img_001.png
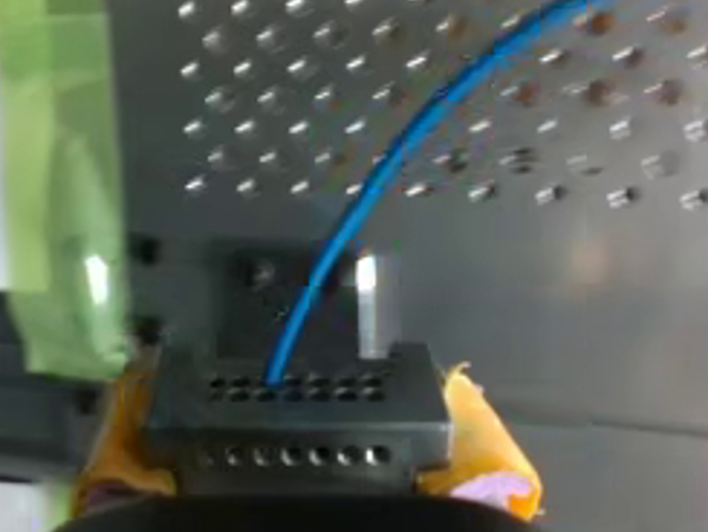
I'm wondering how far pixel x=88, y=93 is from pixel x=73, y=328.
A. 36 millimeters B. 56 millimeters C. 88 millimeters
C. 88 millimeters
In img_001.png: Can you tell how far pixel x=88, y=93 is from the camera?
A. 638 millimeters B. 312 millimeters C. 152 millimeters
B. 312 millimeters
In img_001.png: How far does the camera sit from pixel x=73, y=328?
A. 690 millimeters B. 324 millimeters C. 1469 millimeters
B. 324 millimeters
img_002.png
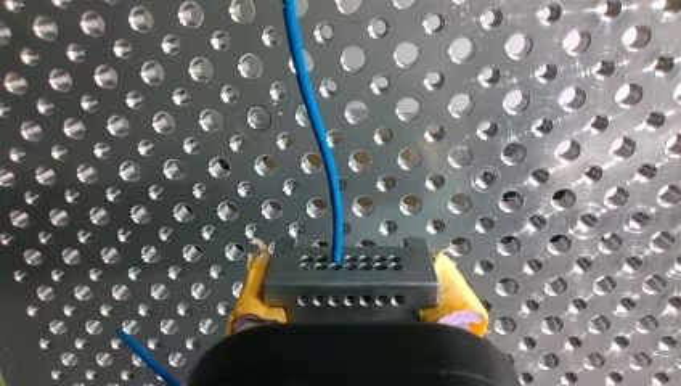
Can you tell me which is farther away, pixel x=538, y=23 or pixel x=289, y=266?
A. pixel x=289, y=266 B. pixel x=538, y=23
B. pixel x=538, y=23
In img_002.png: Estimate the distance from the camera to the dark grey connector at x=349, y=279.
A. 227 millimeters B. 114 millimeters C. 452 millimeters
B. 114 millimeters
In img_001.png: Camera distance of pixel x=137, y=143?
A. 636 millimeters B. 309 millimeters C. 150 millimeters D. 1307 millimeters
B. 309 millimeters
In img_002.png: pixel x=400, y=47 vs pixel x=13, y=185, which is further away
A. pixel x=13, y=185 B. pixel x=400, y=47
A. pixel x=13, y=185
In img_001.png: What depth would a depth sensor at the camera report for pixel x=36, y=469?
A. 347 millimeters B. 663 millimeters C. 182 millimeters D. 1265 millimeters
A. 347 millimeters
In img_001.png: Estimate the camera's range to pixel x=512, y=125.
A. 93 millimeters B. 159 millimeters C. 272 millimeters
C. 272 millimeters
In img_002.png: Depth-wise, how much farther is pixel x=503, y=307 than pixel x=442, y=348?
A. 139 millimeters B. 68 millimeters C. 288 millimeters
A. 139 millimeters
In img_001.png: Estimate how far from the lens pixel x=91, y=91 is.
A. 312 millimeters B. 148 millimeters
A. 312 millimeters
